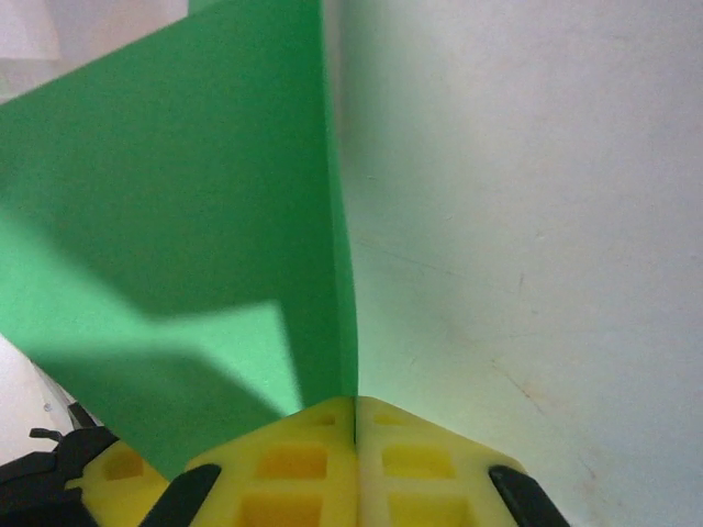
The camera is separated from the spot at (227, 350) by 4.3 inches.
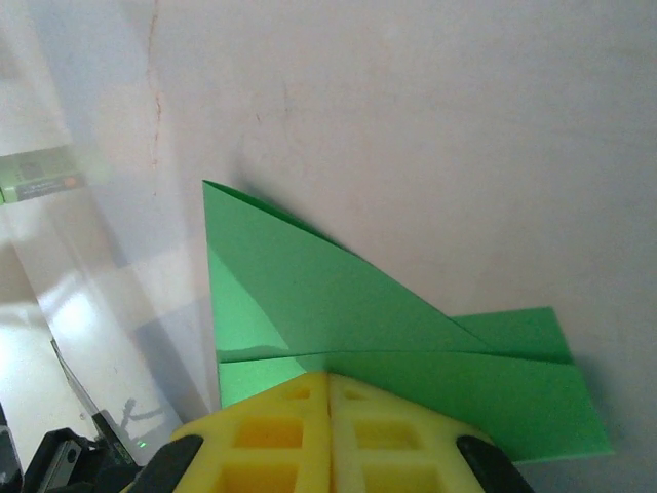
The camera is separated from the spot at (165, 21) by 3.5 inches.
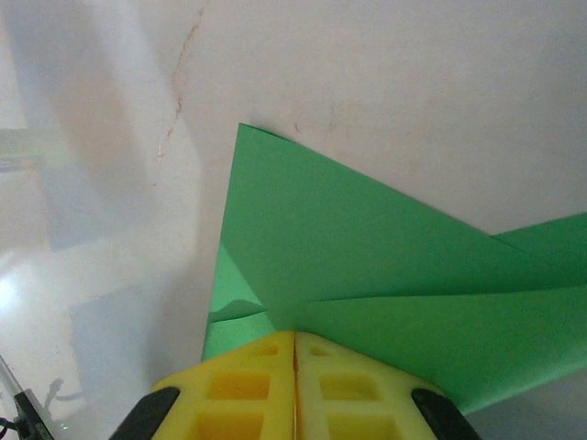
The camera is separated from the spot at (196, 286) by 4.7 inches.
